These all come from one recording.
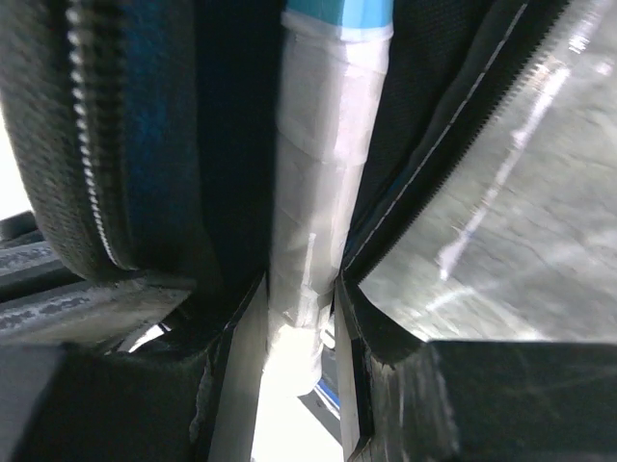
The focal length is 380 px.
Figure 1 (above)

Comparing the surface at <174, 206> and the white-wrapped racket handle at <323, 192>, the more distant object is the white-wrapped racket handle at <323, 192>.
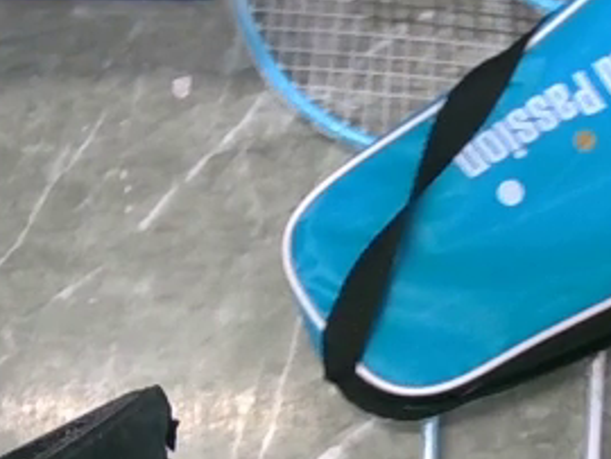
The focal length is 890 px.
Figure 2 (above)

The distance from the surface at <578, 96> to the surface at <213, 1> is 6.9 inches.
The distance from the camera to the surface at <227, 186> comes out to 15.9 inches.
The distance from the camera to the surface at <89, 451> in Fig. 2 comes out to 4.8 inches.
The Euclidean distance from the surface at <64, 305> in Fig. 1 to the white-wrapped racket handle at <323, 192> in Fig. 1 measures 2.6 inches.
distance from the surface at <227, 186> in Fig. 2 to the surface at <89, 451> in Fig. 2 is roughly 11.3 inches
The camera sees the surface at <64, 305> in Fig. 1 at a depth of 3.0 inches.
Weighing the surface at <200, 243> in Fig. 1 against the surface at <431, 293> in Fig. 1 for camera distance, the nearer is the surface at <200, 243> in Fig. 1.
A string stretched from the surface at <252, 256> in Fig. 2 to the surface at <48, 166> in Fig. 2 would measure 3.8 inches.
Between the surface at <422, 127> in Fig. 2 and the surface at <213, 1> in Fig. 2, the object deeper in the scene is the surface at <213, 1> in Fig. 2.
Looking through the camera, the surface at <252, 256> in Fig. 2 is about 15.5 inches away.
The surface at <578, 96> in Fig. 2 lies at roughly 14.3 inches from the camera.
